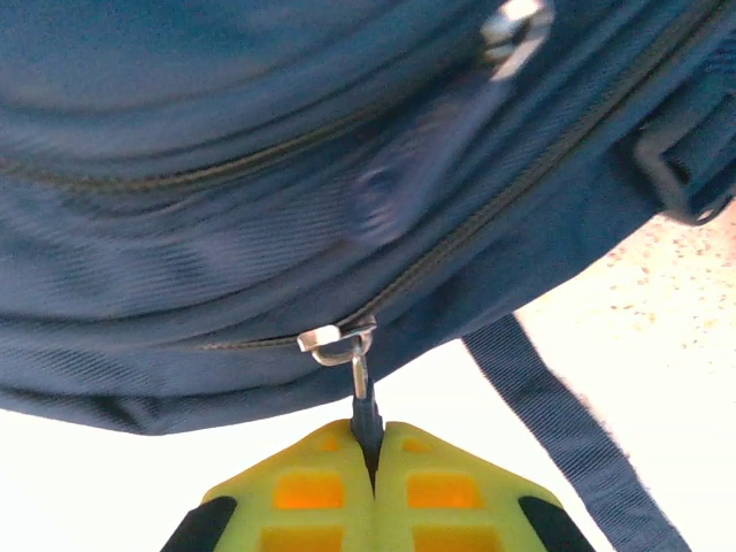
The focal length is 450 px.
direct distance the black strap near <553, 426>–the spot at pixel <176, 503> - 6.0 in
estimated depth of the black strap near <553, 426> - 7.1 in
the spot at pixel <64, 464> distance from the spot at pixel <608, 520> - 8.6 in
closer to viewer the spot at pixel <353, 506> vs the spot at pixel <64, 464> - the spot at pixel <353, 506>
the spot at pixel <584, 430> depth estimate - 7.1 in
